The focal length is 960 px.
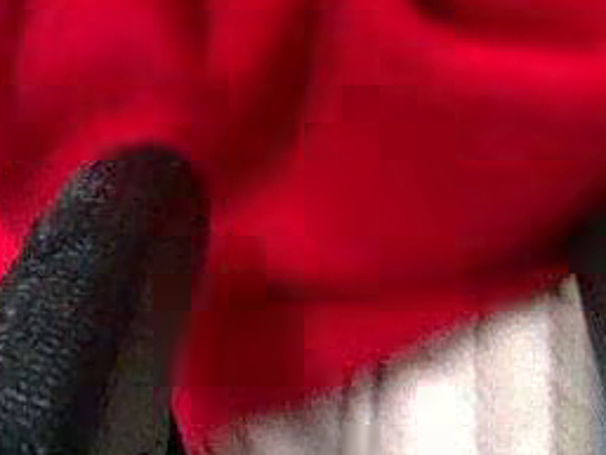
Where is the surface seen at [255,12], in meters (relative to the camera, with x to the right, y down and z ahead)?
(-0.005, -0.024, 0.107)

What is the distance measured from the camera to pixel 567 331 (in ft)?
0.347

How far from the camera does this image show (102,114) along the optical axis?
0.114 meters

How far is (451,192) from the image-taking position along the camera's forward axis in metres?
0.098

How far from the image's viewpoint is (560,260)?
0.103 metres

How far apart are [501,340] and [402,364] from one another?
0.56 inches

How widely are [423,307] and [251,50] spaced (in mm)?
35

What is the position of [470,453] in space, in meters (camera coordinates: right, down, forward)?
(0.019, 0.026, 0.112)

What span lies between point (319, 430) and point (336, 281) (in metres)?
0.025

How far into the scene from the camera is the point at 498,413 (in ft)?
0.362

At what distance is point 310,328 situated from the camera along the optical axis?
11.7cm

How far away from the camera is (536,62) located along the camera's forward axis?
0.088 metres

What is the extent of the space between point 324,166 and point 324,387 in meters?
0.029

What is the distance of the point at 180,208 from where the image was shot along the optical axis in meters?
0.091

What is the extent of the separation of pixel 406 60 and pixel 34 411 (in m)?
0.051

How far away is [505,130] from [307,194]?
0.027 metres

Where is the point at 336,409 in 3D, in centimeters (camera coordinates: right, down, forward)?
(0.4, 2.3, 12.5)

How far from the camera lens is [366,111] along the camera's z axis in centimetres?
10.2
